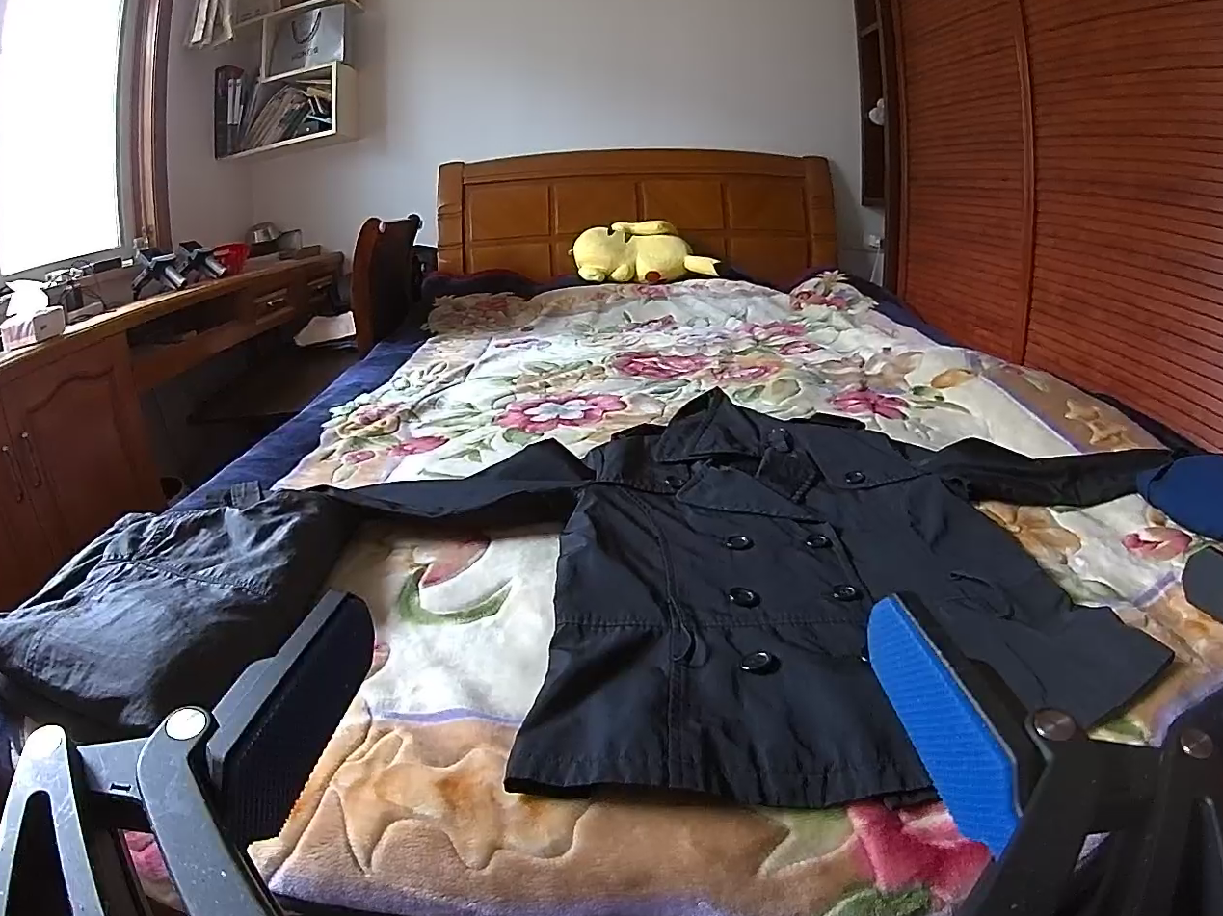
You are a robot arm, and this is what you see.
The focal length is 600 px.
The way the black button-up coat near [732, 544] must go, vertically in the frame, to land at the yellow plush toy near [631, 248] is up.
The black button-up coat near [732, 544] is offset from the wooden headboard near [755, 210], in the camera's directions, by 369 millimeters left, 873 millimeters down and 1364 millimeters back.
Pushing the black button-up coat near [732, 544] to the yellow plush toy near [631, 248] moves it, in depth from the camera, farther
